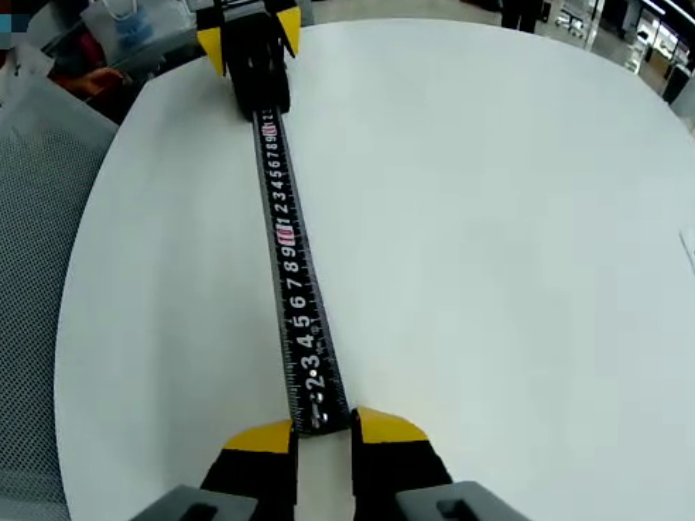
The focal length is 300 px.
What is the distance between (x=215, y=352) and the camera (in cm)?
13.9

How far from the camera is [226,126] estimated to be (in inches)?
8.93

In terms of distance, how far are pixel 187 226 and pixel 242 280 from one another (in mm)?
63

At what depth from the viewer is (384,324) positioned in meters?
0.143

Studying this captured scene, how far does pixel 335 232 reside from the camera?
6.63 inches

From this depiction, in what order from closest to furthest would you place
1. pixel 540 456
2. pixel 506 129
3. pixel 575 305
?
pixel 540 456, pixel 575 305, pixel 506 129

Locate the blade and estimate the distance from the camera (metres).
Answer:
(291, 267), 0.146 metres

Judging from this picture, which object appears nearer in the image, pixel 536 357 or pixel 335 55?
pixel 536 357

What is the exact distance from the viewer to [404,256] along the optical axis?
0.160 meters

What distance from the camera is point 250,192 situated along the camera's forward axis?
0.613ft

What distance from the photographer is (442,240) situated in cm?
16.3

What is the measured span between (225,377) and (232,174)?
139 millimetres

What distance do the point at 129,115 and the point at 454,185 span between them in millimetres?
390

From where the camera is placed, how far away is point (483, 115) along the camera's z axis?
220mm

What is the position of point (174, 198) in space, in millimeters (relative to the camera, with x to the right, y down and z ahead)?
(-127, -48, 191)

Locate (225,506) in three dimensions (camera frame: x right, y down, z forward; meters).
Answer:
(-0.026, 0.053, 0.044)

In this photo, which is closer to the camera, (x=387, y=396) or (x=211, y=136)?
(x=387, y=396)

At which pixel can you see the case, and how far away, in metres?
(252, 75), 0.188 metres

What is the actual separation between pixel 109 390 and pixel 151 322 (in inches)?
2.18
